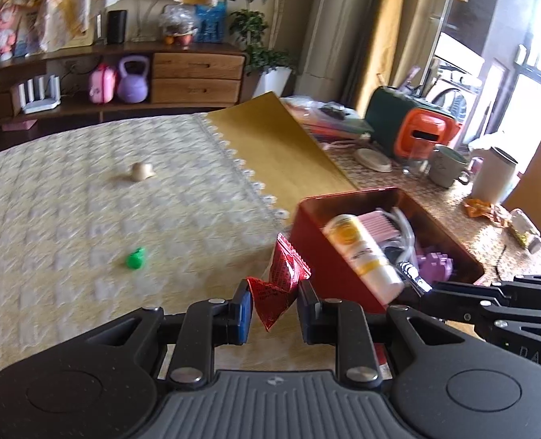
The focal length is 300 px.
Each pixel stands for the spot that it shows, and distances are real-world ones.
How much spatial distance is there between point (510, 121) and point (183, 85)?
2928 millimetres

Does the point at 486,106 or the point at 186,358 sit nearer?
the point at 186,358

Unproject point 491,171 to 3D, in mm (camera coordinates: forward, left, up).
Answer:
(532, -493, 105)

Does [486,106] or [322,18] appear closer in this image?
[322,18]

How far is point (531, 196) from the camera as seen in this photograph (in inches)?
30.57

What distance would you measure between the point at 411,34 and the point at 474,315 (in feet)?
5.804

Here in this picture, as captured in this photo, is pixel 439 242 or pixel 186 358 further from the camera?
pixel 439 242

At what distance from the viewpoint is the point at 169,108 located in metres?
1.566

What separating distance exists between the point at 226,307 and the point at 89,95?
1876 mm

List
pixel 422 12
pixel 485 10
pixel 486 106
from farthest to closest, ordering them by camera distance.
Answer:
pixel 486 106, pixel 485 10, pixel 422 12

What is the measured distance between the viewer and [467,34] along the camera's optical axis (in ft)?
5.136

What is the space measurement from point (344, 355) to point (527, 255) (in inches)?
26.09

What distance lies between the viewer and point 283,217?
398mm

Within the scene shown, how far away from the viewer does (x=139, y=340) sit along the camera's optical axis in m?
0.071

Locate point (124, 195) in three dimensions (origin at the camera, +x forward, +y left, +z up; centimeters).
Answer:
(36.8, 19.6, 3.2)

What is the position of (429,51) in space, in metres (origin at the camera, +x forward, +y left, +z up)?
(1.348, -0.909, 0.963)

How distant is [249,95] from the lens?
169.7 centimetres

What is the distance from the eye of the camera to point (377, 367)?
6.0 centimetres

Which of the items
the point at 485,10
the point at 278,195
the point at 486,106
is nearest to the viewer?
the point at 278,195

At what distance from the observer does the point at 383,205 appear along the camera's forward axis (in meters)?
0.403

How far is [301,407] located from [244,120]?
0.620 metres

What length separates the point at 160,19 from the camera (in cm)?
133.4

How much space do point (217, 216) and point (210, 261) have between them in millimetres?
76
